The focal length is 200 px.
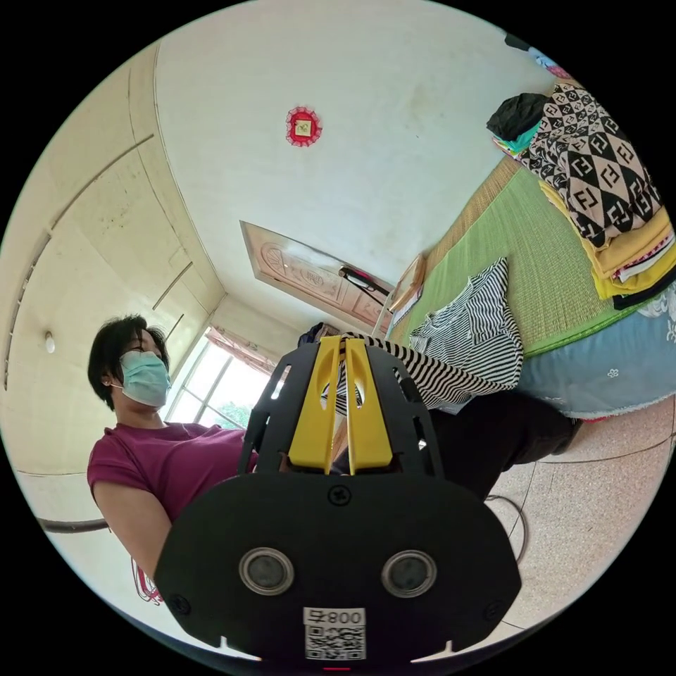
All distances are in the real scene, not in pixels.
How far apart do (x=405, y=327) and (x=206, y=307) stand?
388.2cm

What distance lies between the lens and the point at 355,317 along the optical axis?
2.799 m

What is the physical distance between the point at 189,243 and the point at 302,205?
2168mm

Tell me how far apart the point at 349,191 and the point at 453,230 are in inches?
29.35

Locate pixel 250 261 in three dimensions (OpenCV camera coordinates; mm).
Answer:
(-1251, -1120, 2441)

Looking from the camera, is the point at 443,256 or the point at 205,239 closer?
the point at 443,256

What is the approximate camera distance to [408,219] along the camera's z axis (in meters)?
1.157

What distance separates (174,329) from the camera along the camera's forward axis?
9.224 feet

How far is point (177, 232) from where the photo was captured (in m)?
1.908

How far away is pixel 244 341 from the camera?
357.8 centimetres

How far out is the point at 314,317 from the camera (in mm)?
3125

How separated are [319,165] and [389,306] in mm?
1232

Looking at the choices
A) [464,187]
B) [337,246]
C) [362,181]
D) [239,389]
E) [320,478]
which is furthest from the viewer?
[239,389]

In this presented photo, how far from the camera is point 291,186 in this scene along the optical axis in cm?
125.0

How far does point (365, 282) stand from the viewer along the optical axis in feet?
6.035

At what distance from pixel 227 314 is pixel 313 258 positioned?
8.858 feet

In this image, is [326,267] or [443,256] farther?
[326,267]

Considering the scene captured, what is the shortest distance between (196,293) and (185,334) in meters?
0.862

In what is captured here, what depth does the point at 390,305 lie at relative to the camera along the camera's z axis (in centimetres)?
164.3

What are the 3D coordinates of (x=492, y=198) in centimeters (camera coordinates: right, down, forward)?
(69.2, -65.0, 58.3)

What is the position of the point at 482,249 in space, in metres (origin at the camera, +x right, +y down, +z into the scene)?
(0.558, -0.365, 0.606)

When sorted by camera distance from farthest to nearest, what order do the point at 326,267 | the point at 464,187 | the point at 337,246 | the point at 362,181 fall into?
1. the point at 326,267
2. the point at 337,246
3. the point at 362,181
4. the point at 464,187

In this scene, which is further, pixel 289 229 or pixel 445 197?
pixel 289 229
